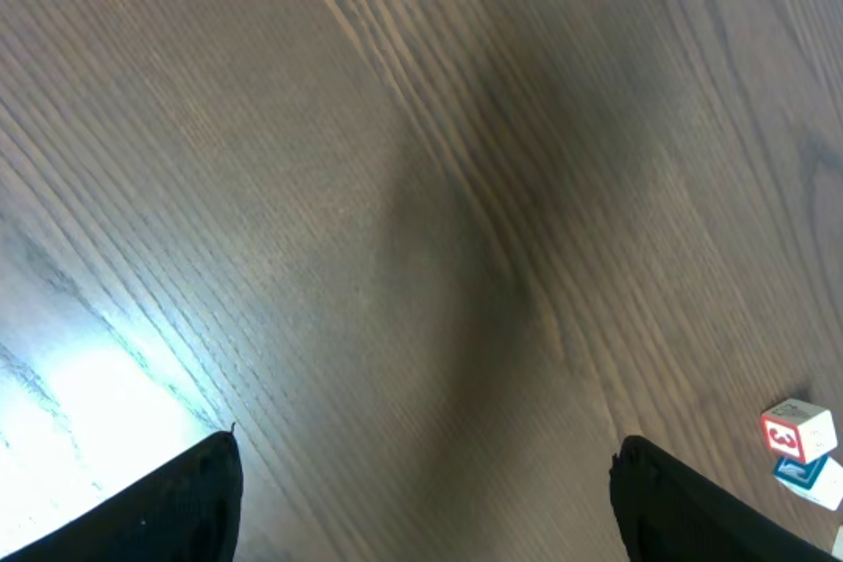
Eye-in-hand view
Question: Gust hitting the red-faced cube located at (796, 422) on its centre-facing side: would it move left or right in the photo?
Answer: Right.

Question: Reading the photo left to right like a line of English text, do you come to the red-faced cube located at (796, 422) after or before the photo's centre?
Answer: After.

